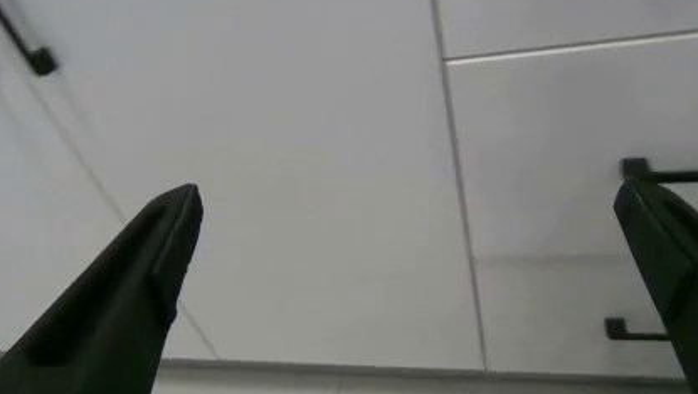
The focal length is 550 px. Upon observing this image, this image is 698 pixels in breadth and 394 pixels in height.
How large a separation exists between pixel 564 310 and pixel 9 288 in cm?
72.8

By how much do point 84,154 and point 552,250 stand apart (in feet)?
1.568

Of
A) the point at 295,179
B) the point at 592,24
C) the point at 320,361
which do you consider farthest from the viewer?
the point at 320,361

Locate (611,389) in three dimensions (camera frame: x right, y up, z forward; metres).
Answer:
(0.346, -0.255, 0.695)

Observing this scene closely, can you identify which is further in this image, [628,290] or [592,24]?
[628,290]

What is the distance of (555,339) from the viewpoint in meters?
0.601

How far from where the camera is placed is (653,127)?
1.389 ft

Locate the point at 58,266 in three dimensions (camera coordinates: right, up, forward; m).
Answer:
(-0.371, -0.090, 0.708)

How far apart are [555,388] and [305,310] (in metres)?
0.359

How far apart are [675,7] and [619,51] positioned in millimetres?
43

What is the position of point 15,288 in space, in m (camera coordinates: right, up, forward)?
(-0.460, -0.128, 0.765)

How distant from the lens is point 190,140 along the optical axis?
531mm

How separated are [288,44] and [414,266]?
259 mm

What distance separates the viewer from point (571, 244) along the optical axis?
51.1 centimetres

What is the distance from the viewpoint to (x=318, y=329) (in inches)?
26.54

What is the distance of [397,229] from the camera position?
1.789ft

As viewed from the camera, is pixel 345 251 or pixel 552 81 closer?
pixel 552 81

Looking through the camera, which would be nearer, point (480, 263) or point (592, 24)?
point (592, 24)

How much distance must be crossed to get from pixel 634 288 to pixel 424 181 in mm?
242

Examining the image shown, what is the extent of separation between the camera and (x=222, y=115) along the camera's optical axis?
1.656ft

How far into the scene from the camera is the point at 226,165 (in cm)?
54.0

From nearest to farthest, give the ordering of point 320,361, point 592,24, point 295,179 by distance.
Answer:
1. point 592,24
2. point 295,179
3. point 320,361

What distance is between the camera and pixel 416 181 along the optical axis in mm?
503
